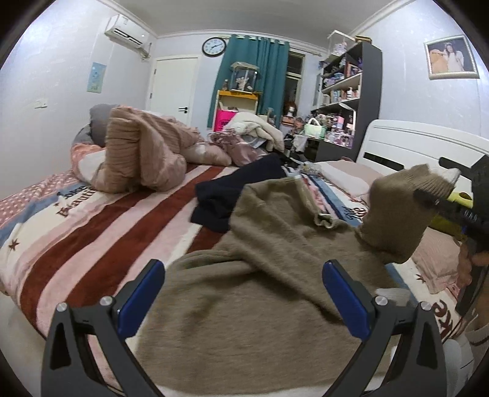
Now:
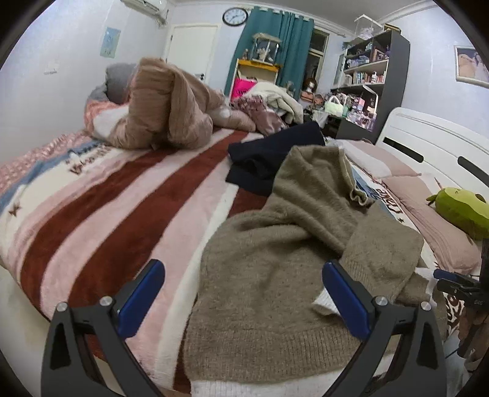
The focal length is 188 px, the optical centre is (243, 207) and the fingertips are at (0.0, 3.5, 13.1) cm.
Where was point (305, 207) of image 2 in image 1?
[253, 243]
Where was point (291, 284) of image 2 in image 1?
[229, 315]
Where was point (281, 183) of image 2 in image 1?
[234, 220]
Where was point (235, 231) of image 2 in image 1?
[178, 270]
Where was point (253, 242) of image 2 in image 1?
[190, 279]
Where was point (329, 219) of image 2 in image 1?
[275, 252]
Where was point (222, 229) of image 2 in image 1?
[171, 267]
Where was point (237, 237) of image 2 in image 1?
[177, 275]
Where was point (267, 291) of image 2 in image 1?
[204, 320]
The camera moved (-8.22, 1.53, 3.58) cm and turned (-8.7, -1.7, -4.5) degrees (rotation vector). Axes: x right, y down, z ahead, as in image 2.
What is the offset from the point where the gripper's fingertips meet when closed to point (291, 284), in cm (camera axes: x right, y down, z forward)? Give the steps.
Same point in image 1: (229, 315)
Lens distortion: too large to triangulate
Depth: about 21.2 cm
Right of the camera: about 5.9 cm
Down from the camera: about 9.5 cm
From the fingertips = (right, down, depth) - fingertips = (5.9, 9.5, 21.2) - (0.0, 3.5, 13.1) = (5.9, 6.0, 8.1) cm
Would the fingertips close on that exact spot? no
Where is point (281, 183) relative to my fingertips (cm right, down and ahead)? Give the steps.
Same point in image 1: (234, 220)
Lens distortion: small
With the camera's turn undone = (234, 220) rotated by (8.7, 1.7, 4.5) degrees = (240, 191)
Disparity in x = 240 - 281 = -41 px
Pixels from centre = 240 - 243 = -3 px
Depth = (focal length * move right - pixels from centre * move ahead) / disparity = (188 * (-8.22) - (-3) * 3.58) / (-41) = (-1545.36 - (-10.74)) / (-41) = -1534.62 / (-41) = 37.4 cm
Right of the camera = (x - centre x) * depth / focal length = (281 - 243) * 37.4 / 188 = 7.6 cm
Down from the camera = (y - centre y) * depth / focal length = (183 - 207) * 37.4 / 188 = -4.8 cm
From the fingertips = (right, down, depth) - fingertips = (7.6, -4.8, 37.4) - (0.0, 3.5, 13.1) = (7.6, -8.3, 24.3) cm
Would the fingertips close on that exact spot? no
